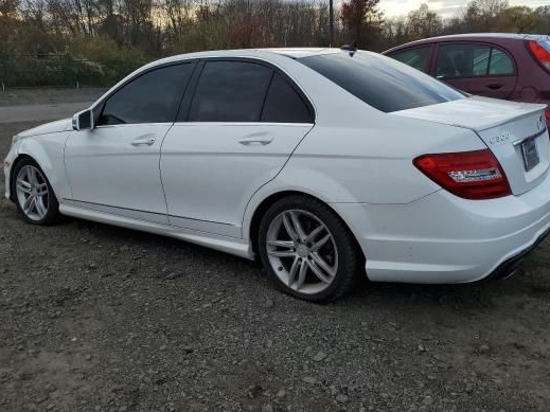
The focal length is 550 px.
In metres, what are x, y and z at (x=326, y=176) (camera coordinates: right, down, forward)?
(0.29, -0.17, 3.10)

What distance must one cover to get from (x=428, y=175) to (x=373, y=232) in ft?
1.43

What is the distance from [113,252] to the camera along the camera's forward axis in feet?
14.6

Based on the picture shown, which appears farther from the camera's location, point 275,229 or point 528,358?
point 275,229

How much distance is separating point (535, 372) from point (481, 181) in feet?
3.12

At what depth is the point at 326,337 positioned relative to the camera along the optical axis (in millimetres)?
3024

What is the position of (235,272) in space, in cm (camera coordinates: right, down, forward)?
(-28, 48, 397)

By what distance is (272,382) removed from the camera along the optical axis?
265cm

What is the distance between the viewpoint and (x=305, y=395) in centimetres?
254

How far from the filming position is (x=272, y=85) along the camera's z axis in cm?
354

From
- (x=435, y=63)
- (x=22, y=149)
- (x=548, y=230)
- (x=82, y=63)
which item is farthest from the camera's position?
(x=82, y=63)

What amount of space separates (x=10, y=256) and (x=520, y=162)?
12.4 ft

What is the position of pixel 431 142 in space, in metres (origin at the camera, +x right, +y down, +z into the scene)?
(0.80, -0.33, 2.82)

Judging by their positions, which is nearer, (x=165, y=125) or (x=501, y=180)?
(x=501, y=180)

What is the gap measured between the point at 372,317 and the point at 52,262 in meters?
2.52

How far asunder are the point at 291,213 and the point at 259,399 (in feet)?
3.84

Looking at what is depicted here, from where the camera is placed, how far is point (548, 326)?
302 centimetres

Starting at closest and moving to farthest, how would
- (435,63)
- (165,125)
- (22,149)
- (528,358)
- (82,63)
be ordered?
(528,358) → (165,125) → (22,149) → (435,63) → (82,63)

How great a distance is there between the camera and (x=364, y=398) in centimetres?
249

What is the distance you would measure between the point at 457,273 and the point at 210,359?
1349 mm

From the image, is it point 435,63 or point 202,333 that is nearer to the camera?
point 202,333

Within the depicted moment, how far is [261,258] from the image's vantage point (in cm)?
362

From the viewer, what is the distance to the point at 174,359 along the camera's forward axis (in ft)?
9.40
